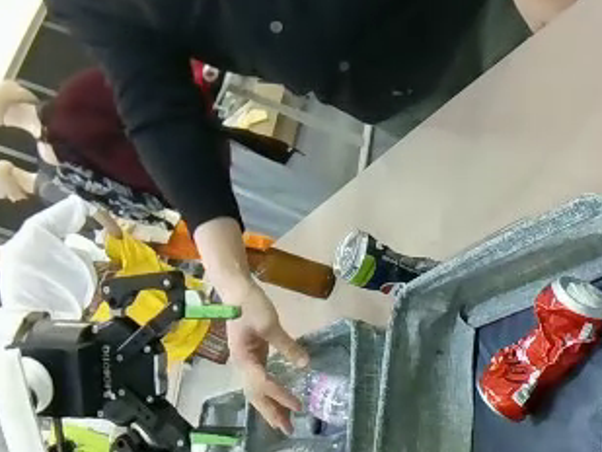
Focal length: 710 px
spatial distance the basket @ [536, 223] to the black-blue can @ [367, 260] (cm): 21
point [0, 147] ↔ the red can @ [536, 351] distance (cm): 611
lens-to-point [324, 265] distance (cm): 107
